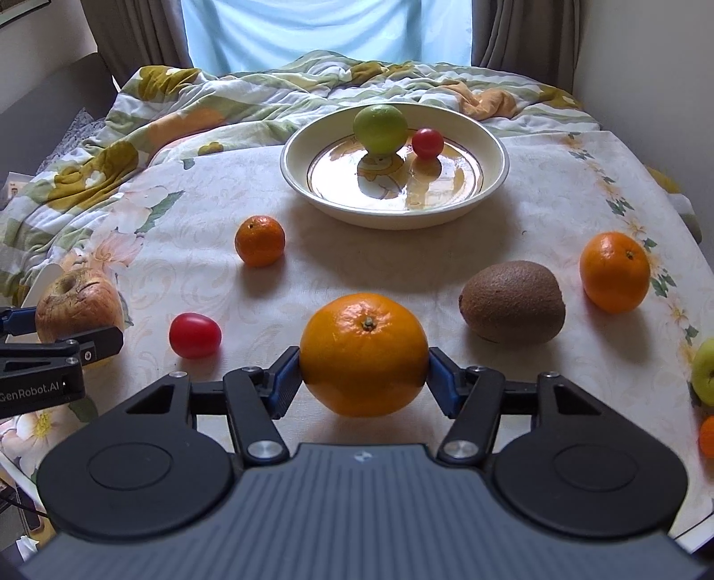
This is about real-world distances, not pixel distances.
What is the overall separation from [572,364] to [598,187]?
0.701 ft

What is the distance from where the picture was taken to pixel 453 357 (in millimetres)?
179

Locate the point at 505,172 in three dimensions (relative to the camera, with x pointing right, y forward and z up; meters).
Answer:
(0.112, 0.234, 0.079)

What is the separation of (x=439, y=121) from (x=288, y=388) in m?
0.309

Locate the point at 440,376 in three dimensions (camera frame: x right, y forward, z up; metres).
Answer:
(0.026, 0.105, -0.034)

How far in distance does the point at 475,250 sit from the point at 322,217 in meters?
0.120

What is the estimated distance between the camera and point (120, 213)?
0.301 metres

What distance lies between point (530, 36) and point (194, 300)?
147.0 centimetres

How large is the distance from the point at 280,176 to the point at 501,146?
0.208 meters

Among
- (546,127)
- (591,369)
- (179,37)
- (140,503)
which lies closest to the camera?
(140,503)

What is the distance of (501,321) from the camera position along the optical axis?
165 mm

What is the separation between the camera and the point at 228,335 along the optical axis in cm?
19.9

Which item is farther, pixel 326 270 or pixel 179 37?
pixel 179 37

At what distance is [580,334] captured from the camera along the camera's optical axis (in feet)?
0.585

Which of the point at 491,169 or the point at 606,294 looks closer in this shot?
the point at 606,294

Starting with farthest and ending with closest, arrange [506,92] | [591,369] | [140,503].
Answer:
[506,92] → [591,369] → [140,503]

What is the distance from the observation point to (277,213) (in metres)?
0.271

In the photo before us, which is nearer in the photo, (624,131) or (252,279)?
(252,279)

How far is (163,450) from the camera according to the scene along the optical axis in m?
0.050

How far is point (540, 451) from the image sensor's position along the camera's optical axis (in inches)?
1.99

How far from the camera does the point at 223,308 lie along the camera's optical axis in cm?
21.3

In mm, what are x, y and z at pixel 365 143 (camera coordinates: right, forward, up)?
(4, 284, 118)

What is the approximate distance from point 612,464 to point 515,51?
147.4 centimetres
